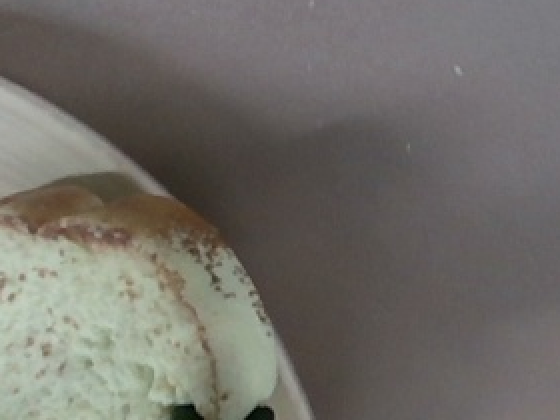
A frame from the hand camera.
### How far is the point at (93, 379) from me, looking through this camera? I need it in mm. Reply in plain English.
The photo places the point at (93, 379) at a depth of 157 millimeters.

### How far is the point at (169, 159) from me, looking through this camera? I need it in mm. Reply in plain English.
The photo places the point at (169, 159) at a depth of 223 millimeters.

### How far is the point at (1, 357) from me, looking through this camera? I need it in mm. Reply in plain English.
The photo places the point at (1, 357) at a depth of 165 millimeters.

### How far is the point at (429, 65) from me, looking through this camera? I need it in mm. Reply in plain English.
The photo places the point at (429, 65) at a depth of 207 millimeters.

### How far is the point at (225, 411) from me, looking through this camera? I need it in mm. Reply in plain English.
The photo places the point at (225, 411) at a depth of 147 millimeters.

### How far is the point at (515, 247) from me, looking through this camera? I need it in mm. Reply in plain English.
The photo places the point at (515, 247) at a depth of 218 millimeters.

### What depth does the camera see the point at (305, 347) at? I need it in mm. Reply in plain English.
From the lens, the point at (305, 347) is about 234 millimeters away.

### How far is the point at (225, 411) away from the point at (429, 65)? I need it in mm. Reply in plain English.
The distance of the point at (225, 411) from the point at (429, 65) is about 110 millimeters.

